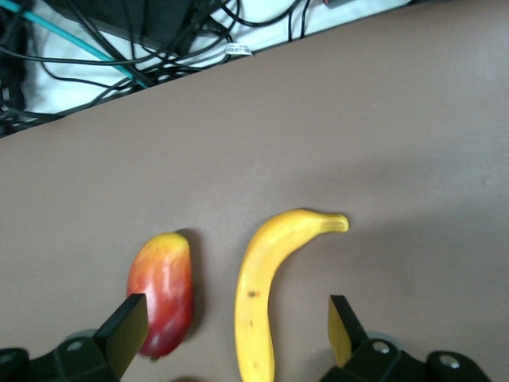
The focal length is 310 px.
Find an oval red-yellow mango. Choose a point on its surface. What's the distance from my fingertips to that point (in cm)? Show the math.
Where the fingertips would meet: pixel (237, 311), depth ≈ 16.4 cm
Oval red-yellow mango: pixel (164, 290), depth ≈ 28.3 cm
Ahead = object depth - fingertip depth = 28.3 - 16.4 = 11.9 cm
Right of the fingertips ≈ -7.5 cm
Down from the fingertips ≈ 2.6 cm
Straight-line distance = sqrt(ahead^2 + right^2 + down^2) = sqrt(11.9^2 + (-7.5)^2 + 2.6^2) = 14.3 cm
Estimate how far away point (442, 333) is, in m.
0.289
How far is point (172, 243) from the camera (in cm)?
29.6
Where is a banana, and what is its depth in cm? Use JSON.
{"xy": [258, 295], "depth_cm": 27.9}
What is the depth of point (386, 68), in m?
0.310
